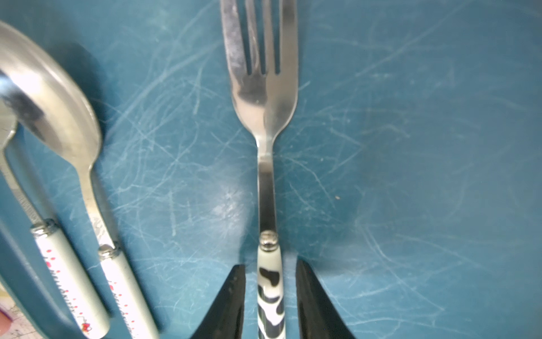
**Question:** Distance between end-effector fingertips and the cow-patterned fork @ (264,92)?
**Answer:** 80 millimeters

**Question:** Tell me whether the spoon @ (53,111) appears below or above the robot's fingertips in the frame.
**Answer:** Above

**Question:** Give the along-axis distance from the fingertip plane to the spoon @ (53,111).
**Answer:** 18 millimeters

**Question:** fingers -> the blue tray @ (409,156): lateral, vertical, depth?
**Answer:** Right by 56 millimeters / up by 57 millimeters / forward by 8 millimeters

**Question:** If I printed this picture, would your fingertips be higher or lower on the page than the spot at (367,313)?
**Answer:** Higher

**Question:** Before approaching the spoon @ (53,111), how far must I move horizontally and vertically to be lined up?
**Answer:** Left by 92 millimeters / up by 72 millimeters

